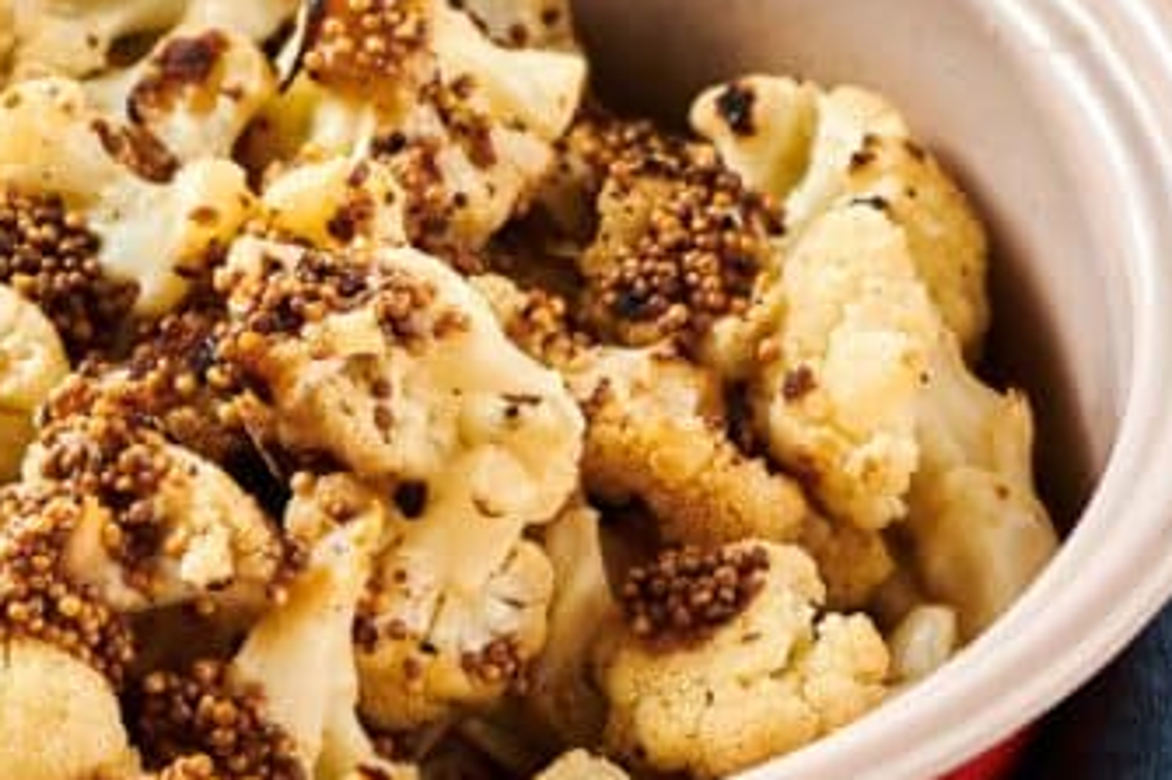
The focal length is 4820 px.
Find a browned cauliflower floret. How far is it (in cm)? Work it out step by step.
Pixel: (421, 445)
Opposite edges: (330, 253), (509, 683)
Size in pixels = sqrt((509 - 330)**2 + (683 - 253)**2) = 466 px
True size ~ 4.5 cm
Distance from the camera = focal length * true size / size in pixels = 4820 * 4.5 / 466 = 46.5 cm
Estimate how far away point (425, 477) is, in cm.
46.5
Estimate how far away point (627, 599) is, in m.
0.477
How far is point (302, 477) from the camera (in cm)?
46.3
